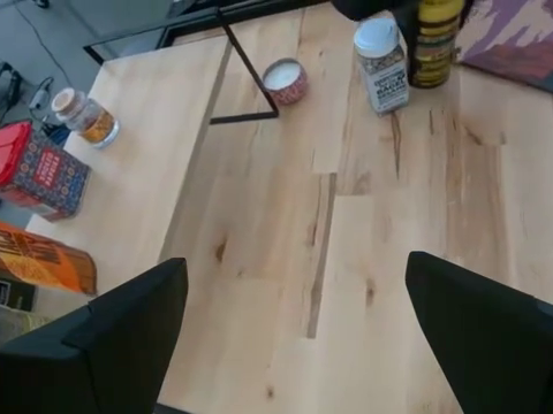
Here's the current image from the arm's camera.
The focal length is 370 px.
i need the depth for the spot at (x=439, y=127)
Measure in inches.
17.2

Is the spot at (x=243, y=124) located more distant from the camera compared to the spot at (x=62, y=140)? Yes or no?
No

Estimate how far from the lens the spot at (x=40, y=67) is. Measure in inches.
97.5

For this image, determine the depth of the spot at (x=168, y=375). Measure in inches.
16.6

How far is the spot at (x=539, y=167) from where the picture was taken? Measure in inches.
14.9

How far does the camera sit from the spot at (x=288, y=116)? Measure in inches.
20.8

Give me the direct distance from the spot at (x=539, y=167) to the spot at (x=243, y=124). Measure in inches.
14.4

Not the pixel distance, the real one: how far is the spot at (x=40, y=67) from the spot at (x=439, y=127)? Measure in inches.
112.2

